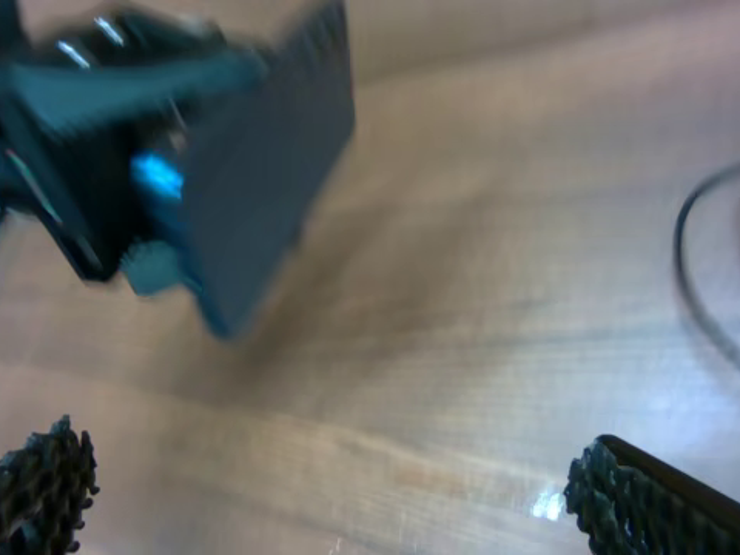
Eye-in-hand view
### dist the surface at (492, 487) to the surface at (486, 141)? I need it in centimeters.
29.4 centimeters.

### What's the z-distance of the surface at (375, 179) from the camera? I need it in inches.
20.0 inches.

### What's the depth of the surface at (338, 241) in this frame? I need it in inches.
19.8 inches.

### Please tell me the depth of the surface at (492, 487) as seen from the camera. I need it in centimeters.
35.5 centimeters.

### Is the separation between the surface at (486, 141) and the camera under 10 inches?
No.

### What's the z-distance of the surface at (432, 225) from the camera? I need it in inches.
18.0 inches.

